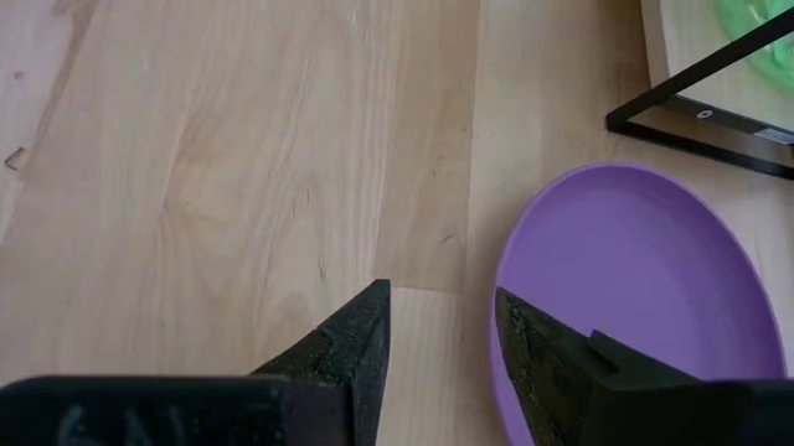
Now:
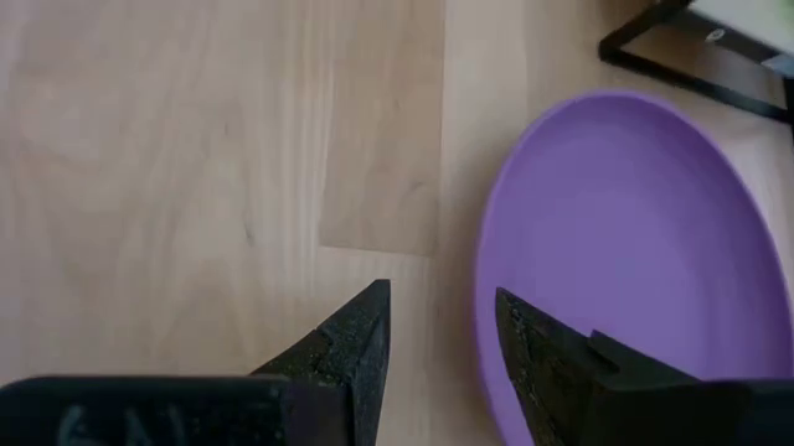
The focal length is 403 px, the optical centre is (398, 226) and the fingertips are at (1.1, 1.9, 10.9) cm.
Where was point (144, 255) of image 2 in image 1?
[251, 288]
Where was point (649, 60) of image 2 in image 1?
[655, 129]
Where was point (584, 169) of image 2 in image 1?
[590, 225]
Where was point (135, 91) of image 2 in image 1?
[249, 168]
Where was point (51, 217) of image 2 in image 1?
[195, 260]
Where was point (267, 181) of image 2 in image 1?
[335, 232]
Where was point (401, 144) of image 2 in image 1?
[436, 203]
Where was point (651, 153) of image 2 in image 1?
[652, 212]
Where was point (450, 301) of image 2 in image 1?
[472, 330]
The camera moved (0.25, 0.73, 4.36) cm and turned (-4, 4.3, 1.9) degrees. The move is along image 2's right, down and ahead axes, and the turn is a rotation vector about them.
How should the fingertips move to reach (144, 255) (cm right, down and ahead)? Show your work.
In image 1: (251, 288)
Lens distortion: small
With the camera's turn undone = (251, 288) rotated by (4, -4.3, -1.9) degrees = (219, 266)
Parallax in x = 219 - 144 = 75 px
Pixels from centre = 219 - 398 = -179 px
Depth = (focal length · move right - pixels from centre · move ahead) / parallax = (403 · 0.25 - (-179) · 4.36) / 75 = (100.75 - (-780.44)) / 75 = 881.19 / 75 = 11.7 cm
Right of the camera = (x - centre x) · depth / focal length = (144 - 398) · 11.7 / 403 = -7.4 cm
Down from the camera = (y - centre y) · depth / focal length = (255 - 226) · 11.7 / 403 = 0.8 cm
Offset = (right, down, depth) - fingertips = (-7.4, 0.8, 11.7) - (1.1, 1.9, 10.9) = (-8.5, -1.1, 0.8) cm
Between the fingers? no
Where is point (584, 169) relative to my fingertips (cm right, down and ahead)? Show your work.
In image 1: (590, 225)
Lens distortion: small
With the camera's turn undone = (590, 225) rotated by (4, -4.3, -1.9) degrees = (554, 192)
Parallax in x = 554 - 584 = -30 px
Pixels from centre = 554 - 398 = 156 px
Depth = (focal length · move right - pixels from centre · move ahead) / parallax = (403 · 0.25 - 156 · 4.36) / (-30) = (100.75 - 680.16) / (-30) = -579.41 / (-30) = 19.3 cm
Right of the camera = (x - centre x) · depth / focal length = (584 - 398) · 19.3 / 403 = 8.9 cm
Down from the camera = (y - centre y) · depth / focal length = (169 - 226) · 19.3 / 403 = -2.7 cm
Offset = (right, down, depth) - fingertips = (8.9, -2.7, 19.3) - (1.1, 1.9, 10.9) = (7.8, -4.6, 8.4) cm
Between the fingers? no
